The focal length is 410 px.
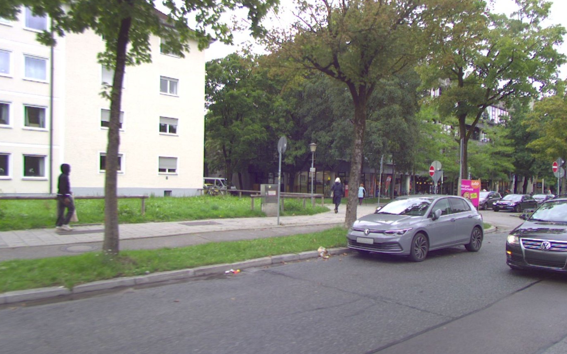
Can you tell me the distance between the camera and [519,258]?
7.55 m

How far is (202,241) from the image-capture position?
1000 cm

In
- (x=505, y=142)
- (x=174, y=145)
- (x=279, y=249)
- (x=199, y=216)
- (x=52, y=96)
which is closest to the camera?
(x=279, y=249)

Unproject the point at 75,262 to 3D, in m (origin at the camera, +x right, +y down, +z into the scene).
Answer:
(-3.62, 1.43, 7.09)

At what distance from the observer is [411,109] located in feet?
107

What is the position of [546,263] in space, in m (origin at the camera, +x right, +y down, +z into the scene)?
(4.53, 1.44, 6.98)

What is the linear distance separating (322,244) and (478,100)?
1189cm

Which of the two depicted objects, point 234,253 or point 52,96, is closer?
point 234,253

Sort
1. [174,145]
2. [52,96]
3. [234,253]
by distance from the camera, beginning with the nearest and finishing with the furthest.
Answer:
1. [234,253]
2. [52,96]
3. [174,145]

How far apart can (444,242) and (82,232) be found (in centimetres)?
920

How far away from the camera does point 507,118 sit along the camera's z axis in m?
58.4

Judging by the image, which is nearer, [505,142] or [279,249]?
[279,249]

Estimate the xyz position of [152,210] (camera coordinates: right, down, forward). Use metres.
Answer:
(-4.69, 1.16, 14.55)

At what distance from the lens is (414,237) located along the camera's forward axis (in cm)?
881

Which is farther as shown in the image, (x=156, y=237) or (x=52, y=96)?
(x=52, y=96)

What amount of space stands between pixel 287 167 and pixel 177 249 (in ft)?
112

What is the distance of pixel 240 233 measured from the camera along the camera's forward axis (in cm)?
1134

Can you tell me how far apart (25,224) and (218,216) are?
20.1 ft

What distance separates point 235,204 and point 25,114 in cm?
1977

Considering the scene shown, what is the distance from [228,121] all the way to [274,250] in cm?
3233

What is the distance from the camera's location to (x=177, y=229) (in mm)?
11869

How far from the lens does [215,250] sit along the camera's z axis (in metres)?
8.93

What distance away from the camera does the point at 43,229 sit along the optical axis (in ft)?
36.9
